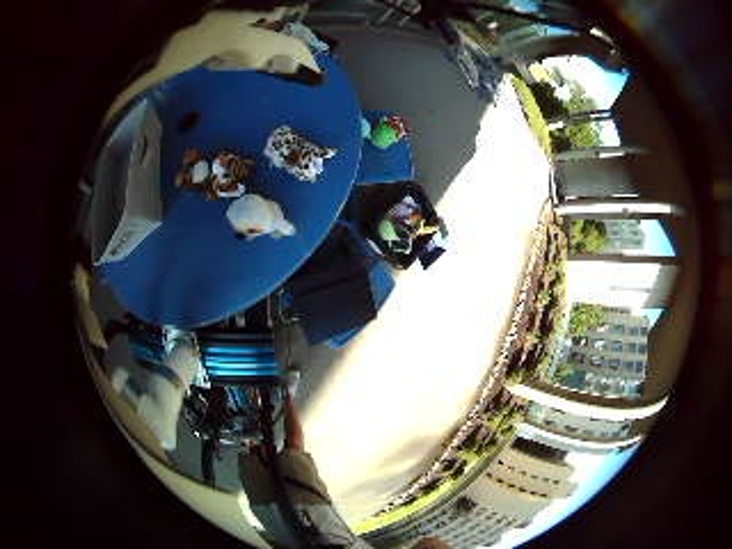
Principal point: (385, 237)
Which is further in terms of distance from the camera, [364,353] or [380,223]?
[364,353]

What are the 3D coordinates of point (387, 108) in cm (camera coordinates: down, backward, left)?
(-138.2, -131.7, -4.2)

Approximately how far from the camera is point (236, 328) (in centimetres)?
35.3

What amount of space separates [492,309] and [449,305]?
1.337 m

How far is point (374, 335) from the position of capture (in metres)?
1.252

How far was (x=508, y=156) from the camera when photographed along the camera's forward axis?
3169mm

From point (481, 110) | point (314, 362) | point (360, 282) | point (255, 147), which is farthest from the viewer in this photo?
point (481, 110)

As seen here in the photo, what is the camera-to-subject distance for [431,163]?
1.622 meters

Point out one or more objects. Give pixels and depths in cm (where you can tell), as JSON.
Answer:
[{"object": "blue chair", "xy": [344, 293], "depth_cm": 72.8}, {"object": "pale sunlit floor", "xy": [458, 287], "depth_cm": 185.2}, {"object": "round blue table", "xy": [218, 275]}]

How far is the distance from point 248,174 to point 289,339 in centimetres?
97.4

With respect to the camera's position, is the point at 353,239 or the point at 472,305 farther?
the point at 472,305

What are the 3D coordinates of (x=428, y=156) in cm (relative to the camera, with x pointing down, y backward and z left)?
(-101.4, -160.3, -47.4)

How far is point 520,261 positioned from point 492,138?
2.758 meters

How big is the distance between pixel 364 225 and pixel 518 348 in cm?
489.3

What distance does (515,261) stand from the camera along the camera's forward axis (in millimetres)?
3066

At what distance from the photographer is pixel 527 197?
382.6cm

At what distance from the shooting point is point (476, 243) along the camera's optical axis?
2.099m

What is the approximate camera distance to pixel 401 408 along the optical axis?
142.8 cm
